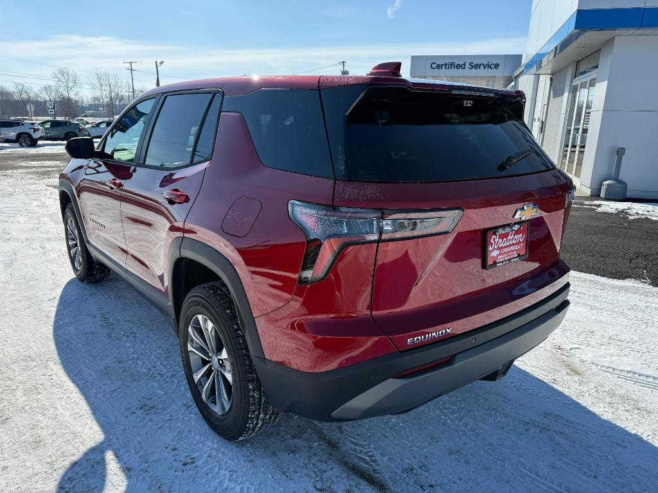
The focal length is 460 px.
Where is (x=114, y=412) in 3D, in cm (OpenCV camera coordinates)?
(-123, 95, 266)

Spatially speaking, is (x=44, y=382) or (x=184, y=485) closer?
(x=184, y=485)

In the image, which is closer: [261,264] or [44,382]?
[261,264]

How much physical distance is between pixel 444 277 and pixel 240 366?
1.01 meters

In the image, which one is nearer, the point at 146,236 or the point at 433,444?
the point at 433,444

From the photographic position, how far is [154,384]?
2.94 metres

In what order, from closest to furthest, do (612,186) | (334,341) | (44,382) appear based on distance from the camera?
(334,341), (44,382), (612,186)

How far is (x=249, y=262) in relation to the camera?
1.97 meters

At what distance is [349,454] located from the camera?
92.3 inches

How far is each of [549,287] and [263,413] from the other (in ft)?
5.14

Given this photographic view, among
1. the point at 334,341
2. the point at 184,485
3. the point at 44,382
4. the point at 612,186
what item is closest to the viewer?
the point at 334,341

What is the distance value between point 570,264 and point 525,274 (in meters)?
3.67

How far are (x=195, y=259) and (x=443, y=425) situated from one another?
5.31 feet

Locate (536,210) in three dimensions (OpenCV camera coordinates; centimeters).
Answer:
(97, -17, 218)

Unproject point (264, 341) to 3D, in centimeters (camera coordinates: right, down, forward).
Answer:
(-27, 40, 197)

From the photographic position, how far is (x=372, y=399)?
1.82m

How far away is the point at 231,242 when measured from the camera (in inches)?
81.3

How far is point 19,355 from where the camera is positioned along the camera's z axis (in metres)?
3.29

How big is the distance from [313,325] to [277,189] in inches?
22.9

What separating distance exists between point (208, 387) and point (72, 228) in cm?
315

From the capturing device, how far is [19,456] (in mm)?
2320

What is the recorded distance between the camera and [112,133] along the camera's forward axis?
12.6 ft

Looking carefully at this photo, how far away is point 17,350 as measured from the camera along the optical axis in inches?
132
